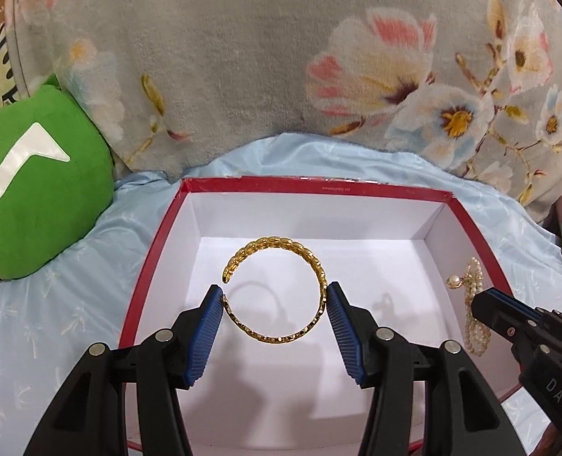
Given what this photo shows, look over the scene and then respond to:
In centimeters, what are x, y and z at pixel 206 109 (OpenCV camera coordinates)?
(-10.5, -16.9, 30.5)

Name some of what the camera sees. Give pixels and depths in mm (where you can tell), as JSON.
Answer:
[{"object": "gold open bangle", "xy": [273, 243]}, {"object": "grey floral blanket", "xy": [273, 68], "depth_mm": 262}, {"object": "green round cushion", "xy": [30, 201]}, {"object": "pearl bracelet", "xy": [475, 278]}, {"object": "red box", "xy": [146, 269], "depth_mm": 160}]

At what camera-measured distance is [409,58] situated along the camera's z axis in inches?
9.01

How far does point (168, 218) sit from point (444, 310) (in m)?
0.323

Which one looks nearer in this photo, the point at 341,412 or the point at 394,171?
the point at 341,412

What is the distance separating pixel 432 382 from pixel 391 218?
248 millimetres

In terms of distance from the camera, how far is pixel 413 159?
14.16 inches

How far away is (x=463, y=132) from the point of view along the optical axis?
0.310m

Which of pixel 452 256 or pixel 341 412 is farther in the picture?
pixel 452 256

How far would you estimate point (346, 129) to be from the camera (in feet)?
1.111

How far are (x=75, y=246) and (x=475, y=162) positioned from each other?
0.746 m

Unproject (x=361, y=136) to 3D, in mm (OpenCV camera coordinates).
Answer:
(128, -144, 349)

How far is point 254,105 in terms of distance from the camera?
0.309 metres

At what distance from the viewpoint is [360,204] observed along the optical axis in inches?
10.48

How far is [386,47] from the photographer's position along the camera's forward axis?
0.731ft

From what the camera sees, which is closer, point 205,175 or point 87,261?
point 87,261

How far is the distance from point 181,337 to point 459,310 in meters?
0.298

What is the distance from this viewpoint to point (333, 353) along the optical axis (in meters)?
0.205
